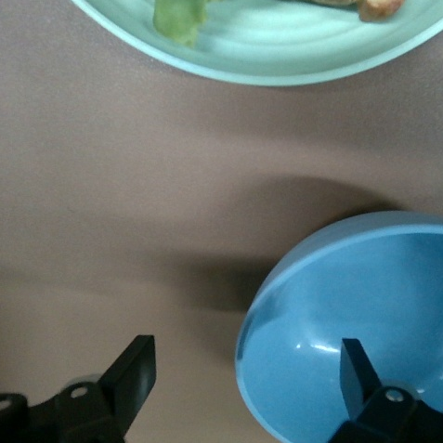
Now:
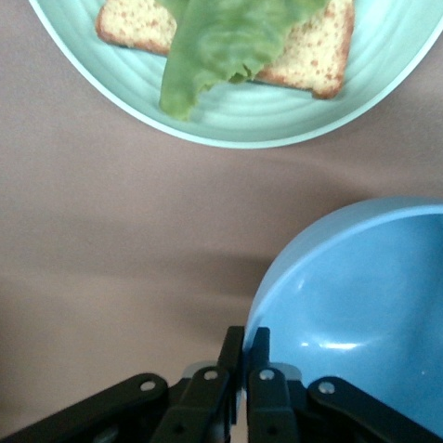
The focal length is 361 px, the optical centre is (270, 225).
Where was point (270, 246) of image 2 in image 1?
[292, 217]
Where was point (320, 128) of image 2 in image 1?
[370, 59]
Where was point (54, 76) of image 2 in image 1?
out of view
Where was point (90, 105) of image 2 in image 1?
[67, 30]
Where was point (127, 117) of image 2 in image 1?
[115, 47]
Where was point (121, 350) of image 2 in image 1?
[114, 334]
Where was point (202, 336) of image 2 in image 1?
[208, 321]
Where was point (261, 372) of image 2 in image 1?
on the gripper
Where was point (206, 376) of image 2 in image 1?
on the gripper
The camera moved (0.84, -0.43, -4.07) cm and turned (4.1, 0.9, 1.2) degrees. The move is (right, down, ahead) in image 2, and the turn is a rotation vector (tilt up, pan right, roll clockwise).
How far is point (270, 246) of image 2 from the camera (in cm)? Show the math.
Match in image 1: (292, 217)
Lens distortion: small
Corrected for the turn = (292, 217) rotated by (-4.1, -0.9, -1.2) degrees = (286, 242)
Parallax in x = 286 - 270 = 16 px
Pixels from centre = 286 - 270 = 16 px
Depth = (focal length × move right - pixels from centre × move ahead) / parallax = (361 × 0.84 - 16 × (-4.07)) / 16 = (303.24 - (-65.12)) / 16 = 368.36 / 16 = 23.0 cm
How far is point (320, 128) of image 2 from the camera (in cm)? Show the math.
Match in image 1: (370, 59)
Lens distortion: small
Corrected for the turn = (370, 59) rotated by (-4.1, -0.9, -1.2) degrees = (358, 88)
Parallax in y = 88 - 128 = -40 px
Pixels from centre = 88 - 225 = -137 px
Depth = (focal length × move down - pixels from centre × move ahead) / parallax = (361 × (-0.43) - (-137) × (-4.07)) / (-40) = (-155.23 - 557.59) / (-40) = -712.82 / (-40) = 17.8 cm
